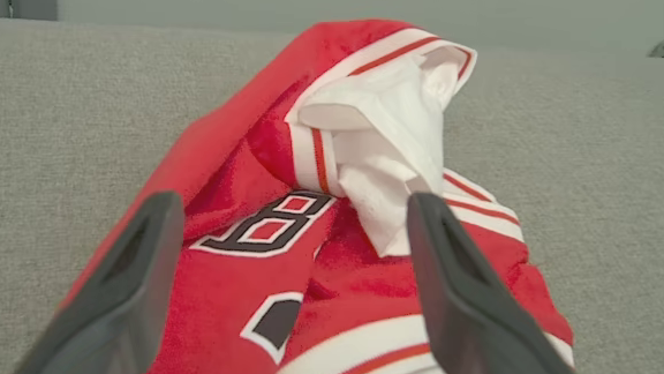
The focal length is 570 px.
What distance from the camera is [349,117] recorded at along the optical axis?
20.5 centimetres

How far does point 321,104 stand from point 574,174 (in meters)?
0.188

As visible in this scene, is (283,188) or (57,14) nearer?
(283,188)

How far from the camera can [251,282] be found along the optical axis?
0.161 metres

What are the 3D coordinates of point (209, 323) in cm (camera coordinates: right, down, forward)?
(-3.2, 3.6, 14.6)

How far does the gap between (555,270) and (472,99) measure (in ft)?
0.442

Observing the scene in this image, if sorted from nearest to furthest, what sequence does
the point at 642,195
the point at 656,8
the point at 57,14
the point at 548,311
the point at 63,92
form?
the point at 548,311, the point at 63,92, the point at 642,195, the point at 57,14, the point at 656,8

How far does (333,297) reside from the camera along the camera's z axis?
7.01 inches

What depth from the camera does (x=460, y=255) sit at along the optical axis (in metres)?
0.089

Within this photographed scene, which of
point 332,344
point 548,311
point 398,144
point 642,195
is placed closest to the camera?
point 332,344

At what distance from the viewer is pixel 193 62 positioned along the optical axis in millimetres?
316

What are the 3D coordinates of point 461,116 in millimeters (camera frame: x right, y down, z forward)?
(77, -42, 343)

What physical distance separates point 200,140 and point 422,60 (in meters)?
0.126

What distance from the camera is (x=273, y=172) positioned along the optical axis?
8.31 inches

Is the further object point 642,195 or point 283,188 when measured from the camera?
point 642,195

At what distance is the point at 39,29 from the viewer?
30.7cm

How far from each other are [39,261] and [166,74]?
0.460 ft

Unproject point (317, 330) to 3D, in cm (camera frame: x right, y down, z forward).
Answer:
(-0.4, 4.0, 15.7)

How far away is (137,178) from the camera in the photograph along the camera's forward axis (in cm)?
23.6

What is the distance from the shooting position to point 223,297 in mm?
154

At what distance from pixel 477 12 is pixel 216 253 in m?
0.670

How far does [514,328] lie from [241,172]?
0.440 feet

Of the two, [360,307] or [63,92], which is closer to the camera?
[360,307]
